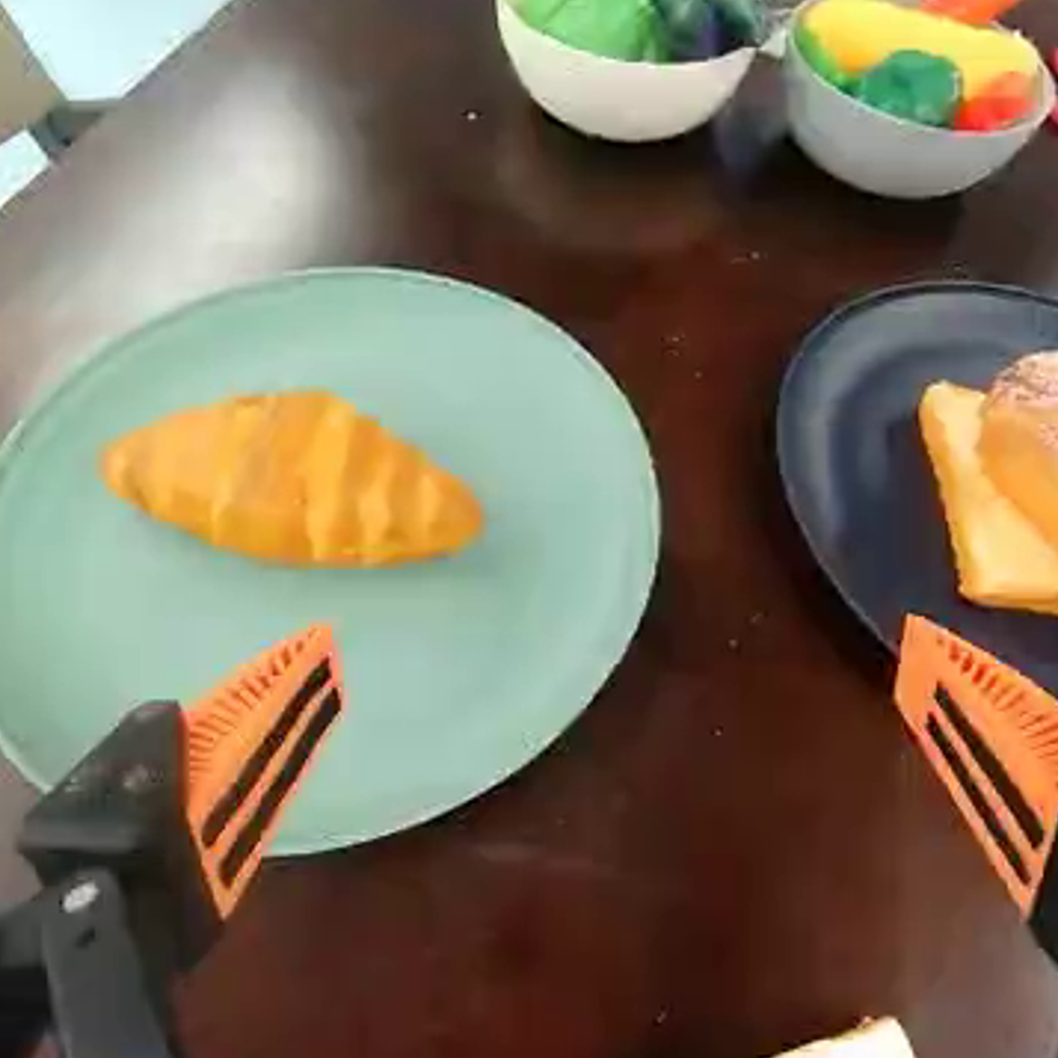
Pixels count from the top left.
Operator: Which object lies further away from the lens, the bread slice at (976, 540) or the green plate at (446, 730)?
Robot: the bread slice
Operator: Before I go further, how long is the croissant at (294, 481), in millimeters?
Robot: around 132 millimeters
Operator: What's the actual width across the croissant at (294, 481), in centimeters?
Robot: around 7 centimeters
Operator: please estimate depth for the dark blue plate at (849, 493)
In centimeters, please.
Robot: around 32 centimeters
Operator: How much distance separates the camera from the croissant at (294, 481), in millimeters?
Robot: around 250 millimeters
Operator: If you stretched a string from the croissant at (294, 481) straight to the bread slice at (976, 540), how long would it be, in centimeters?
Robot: around 27 centimeters
